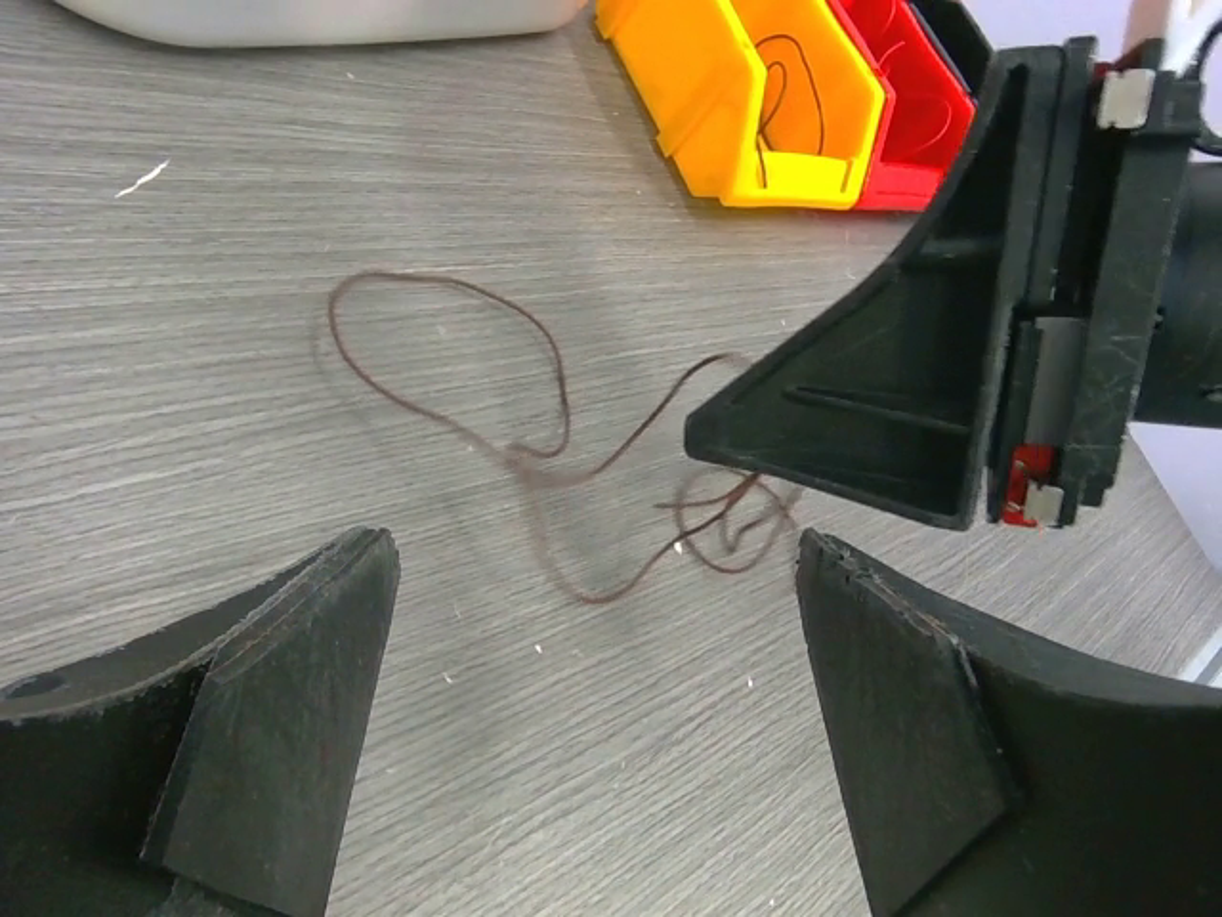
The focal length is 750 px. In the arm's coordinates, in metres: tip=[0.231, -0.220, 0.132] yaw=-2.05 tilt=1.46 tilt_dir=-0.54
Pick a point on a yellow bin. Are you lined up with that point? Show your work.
Yellow bin: pixel (808, 94)
Going straight down, the gripper lands at: (415, 691)
Offset right in the image ≈ 0.177 m
Offset up in the image ≈ 0.375 m
Image right, in the arm's axes = (cos(yaw), sin(yaw)) = (cos(-2.05), sin(-2.05)) = (-0.461, -0.887)
Image up, in the arm's axes = (-sin(yaw), cos(yaw)) = (0.887, -0.461)
Move = offset right · image right + offset up · image up = 0.177 · (-0.461, -0.887) + 0.375 · (0.887, -0.461) = (0.251, -0.330) m
Target = tip + move = (0.231, -0.220) + (0.251, -0.330) = (0.482, -0.550) m
Distance to move = √(0.251² + (-0.330)²) = 0.415 m
Lined up (within 0.02 m)? 0.415 ≥ 0.02, so no
